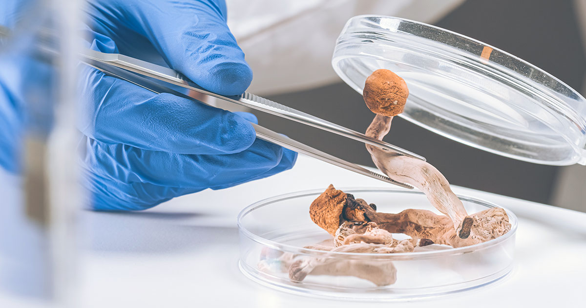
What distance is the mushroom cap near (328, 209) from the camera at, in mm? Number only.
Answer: 256
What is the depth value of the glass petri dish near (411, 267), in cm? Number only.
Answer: 21
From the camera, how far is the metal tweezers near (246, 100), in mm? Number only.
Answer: 240
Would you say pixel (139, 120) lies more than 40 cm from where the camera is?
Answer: No
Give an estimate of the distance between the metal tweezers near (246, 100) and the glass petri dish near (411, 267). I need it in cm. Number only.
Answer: 8
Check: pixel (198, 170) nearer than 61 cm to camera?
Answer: Yes
